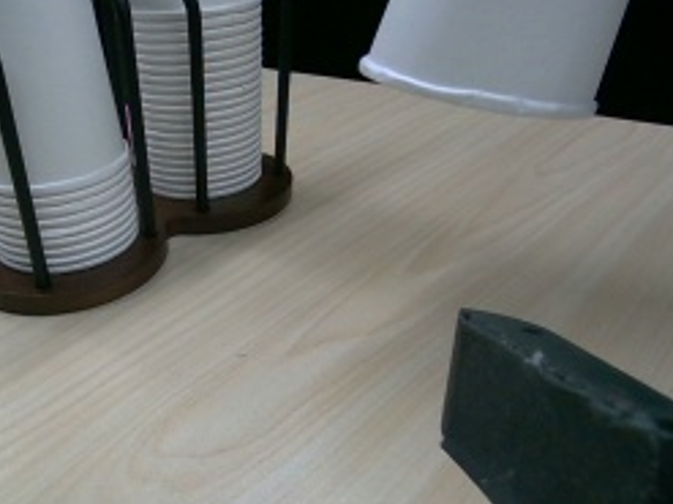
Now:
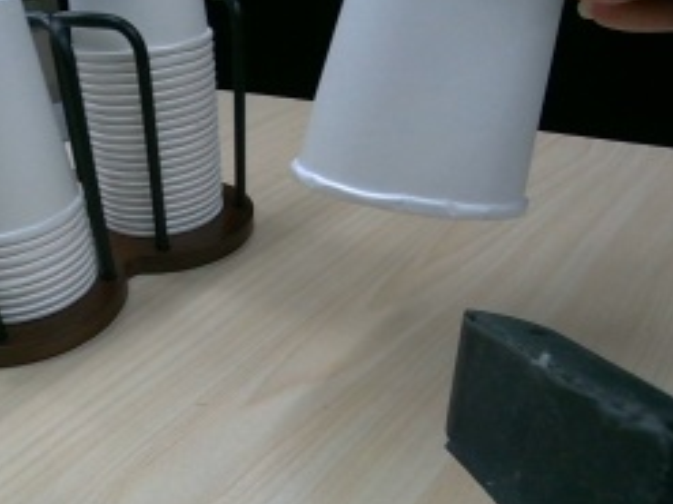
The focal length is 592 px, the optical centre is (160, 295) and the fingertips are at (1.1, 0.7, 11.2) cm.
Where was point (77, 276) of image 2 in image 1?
[121, 230]
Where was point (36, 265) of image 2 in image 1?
[83, 216]
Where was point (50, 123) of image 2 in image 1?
[104, 78]
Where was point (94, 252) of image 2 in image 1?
[136, 208]
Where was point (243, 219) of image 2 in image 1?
[282, 186]
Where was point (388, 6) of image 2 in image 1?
out of view
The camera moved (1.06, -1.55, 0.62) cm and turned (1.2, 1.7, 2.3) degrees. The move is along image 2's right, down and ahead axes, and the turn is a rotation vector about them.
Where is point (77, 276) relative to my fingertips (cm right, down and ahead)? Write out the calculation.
Same point in image 1: (121, 230)
Lens distortion: small
With the camera's turn undone = (121, 230) rotated by (-1.2, -1.7, -2.3) degrees = (101, 244)
Shift in y = 244 - 276 = -32 px
Pixels from centre = 244 - 295 = -51 px
Depth = (focal length × move down - pixels from centre × move ahead) / shift = (592 × (-1.55) - (-51) × 0.62) / (-32) = (-917.6 - (-31.62)) / (-32) = -885.98 / (-32) = 27.7 cm
Right of the camera = (x - centre x) × depth / focal length = (77 - 160) × 27.7 / 592 = -3.9 cm
Down from the camera = (y - centre y) × depth / focal length = (276 - 295) × 27.7 / 592 = -0.9 cm
Offset = (right, down, depth) - fingertips = (-3.9, -0.9, 27.7) - (1.1, 0.7, 11.2) = (-5.0, -1.6, 16.5) cm
If I closed now, would that point be between the fingertips? no
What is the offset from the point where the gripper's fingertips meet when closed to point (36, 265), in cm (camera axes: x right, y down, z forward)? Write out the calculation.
Same point in image 1: (83, 216)
Lens distortion: small
With the camera's turn undone = (83, 216) rotated by (-1.2, -1.7, -2.3) degrees = (62, 232)
Shift in y = 232 - 265 = -33 px
Pixels from centre = 232 - 295 = -63 px
Depth = (focal length × move down - pixels from centre × move ahead) / shift = (592 × (-1.55) - (-63) × 0.62) / (-33) = (-917.6 - (-39.06)) / (-33) = -878.54 / (-33) = 26.6 cm
Right of the camera = (x - centre x) × depth / focal length = (36 - 160) × 26.6 / 592 = -5.6 cm
Down from the camera = (y - centre y) × depth / focal length = (265 - 295) × 26.6 / 592 = -1.3 cm
Offset = (right, down, depth) - fingertips = (-5.6, -1.3, 26.6) - (1.1, 0.7, 11.2) = (-6.7, -2.0, 15.4) cm
If I closed now, would that point be between the fingertips? no
